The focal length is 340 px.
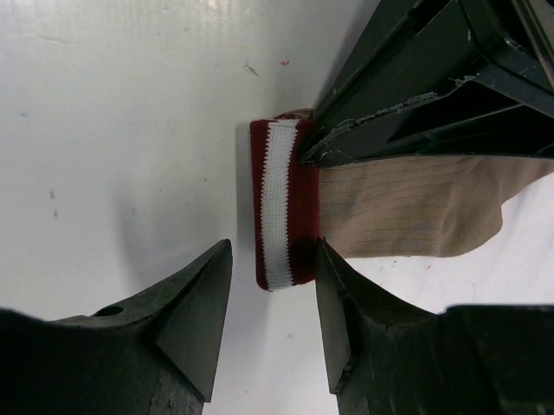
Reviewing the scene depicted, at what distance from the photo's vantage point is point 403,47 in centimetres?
9.4

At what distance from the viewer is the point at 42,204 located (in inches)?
4.93

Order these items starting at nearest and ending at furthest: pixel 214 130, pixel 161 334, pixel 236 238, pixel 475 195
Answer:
pixel 161 334 < pixel 214 130 < pixel 236 238 < pixel 475 195

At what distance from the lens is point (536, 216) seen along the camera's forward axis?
24.8cm

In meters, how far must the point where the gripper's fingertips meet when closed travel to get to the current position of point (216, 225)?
0.03

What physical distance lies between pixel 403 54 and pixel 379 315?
0.230 ft

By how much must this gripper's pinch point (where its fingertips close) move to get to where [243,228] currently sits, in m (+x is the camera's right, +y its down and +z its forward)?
(-0.014, -0.008, 0.012)

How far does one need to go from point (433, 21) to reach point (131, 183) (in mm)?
116

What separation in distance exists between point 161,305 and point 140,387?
0.066ft

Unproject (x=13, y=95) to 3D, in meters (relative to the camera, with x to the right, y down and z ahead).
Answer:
(-0.088, -0.036, 0.110)

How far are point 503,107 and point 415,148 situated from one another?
0.125ft

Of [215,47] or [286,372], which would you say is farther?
[286,372]

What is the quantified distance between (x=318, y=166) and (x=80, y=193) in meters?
0.09

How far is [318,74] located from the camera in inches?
5.73

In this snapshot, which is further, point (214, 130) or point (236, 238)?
point (236, 238)

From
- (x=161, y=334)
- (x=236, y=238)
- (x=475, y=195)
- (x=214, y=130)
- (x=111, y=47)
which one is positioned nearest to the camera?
(x=161, y=334)

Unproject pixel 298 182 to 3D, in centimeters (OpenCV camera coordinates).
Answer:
(0.6, -1.0, 14.2)

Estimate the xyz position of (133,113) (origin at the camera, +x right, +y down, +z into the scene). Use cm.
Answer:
(-5.6, -3.4, 12.5)

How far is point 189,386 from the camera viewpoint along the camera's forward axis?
86 millimetres

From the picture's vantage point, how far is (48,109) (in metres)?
0.12

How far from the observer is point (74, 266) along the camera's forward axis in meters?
0.14

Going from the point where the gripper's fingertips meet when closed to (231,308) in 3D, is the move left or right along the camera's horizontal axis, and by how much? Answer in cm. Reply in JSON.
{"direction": "left", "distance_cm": 2.2}

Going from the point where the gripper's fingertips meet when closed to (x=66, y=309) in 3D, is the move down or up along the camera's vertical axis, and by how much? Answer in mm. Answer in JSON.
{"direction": "down", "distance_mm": 26}

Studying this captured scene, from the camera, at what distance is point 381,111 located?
0.10m

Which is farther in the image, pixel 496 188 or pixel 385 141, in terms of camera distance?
pixel 496 188

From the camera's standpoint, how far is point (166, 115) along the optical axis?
12.9cm

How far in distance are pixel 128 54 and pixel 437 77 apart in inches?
3.95
